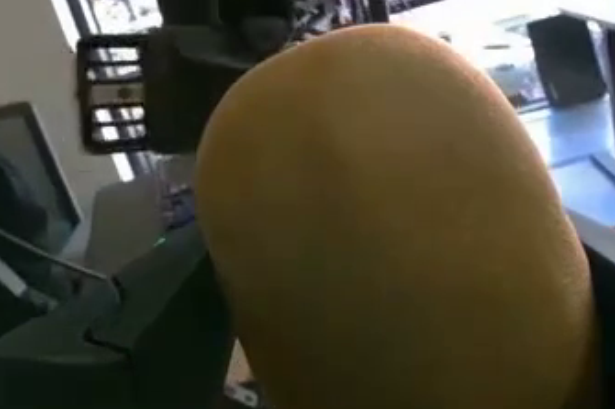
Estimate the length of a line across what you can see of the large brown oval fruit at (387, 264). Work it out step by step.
Physical span ≈ 4.5 cm
Edge pixels: (235, 318), (559, 205)
Span in the image = sqrt((559 - 235)^2 + (318 - 205)^2) = 343 px
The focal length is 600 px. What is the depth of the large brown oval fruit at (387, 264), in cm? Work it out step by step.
Depth = focal length * physical span / span in the image = 600 * 4.5 / 343 = 7.9 cm
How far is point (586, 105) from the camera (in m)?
3.510
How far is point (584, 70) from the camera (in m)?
3.453
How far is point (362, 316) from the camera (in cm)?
7.3
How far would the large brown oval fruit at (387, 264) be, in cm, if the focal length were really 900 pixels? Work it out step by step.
Depth = focal length * physical span / span in the image = 900 * 4.5 / 343 = 11.8 cm
